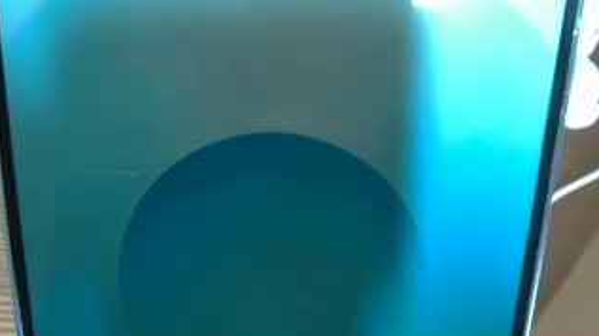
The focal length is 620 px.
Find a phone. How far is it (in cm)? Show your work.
Location: (276, 63)
Edge pixels: (6, 226), (545, 226)
Apparent span = 545 - 6 = 539 px
True span ≈ 7.0 cm
Depth = focal length · true span / apparent span = 620 · 7.0 / 539 = 8.1 cm
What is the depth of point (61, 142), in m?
0.077
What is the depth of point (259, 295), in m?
0.083
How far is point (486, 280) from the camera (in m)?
0.082
